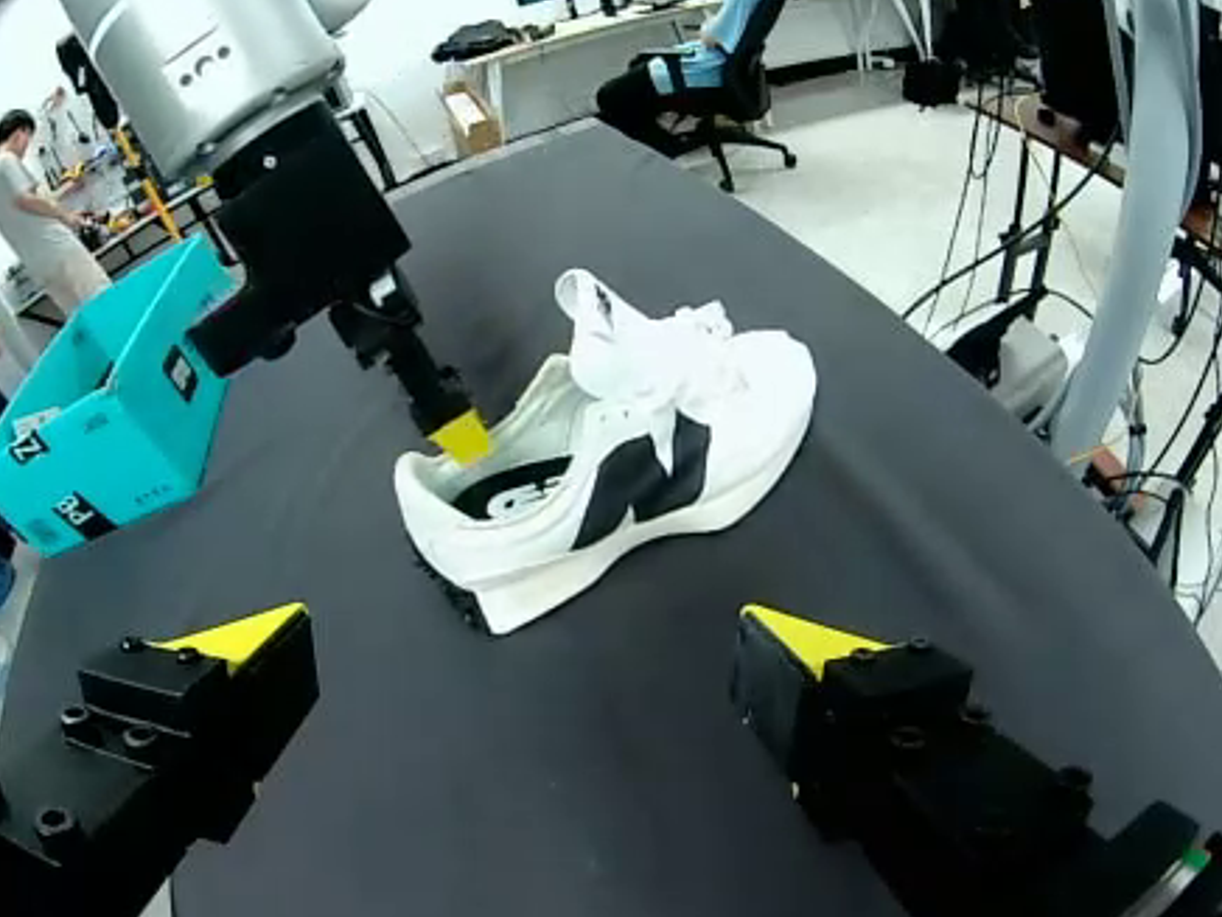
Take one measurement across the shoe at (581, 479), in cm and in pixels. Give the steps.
Actual size ≈ 24.5 cm
Edge pixels: (464, 611), (725, 318)
Size in the image = √((725 − 464)² + (611 − 318)²) = 392 px
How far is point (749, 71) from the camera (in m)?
2.01
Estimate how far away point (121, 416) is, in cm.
47.3
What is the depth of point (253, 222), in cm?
21.6
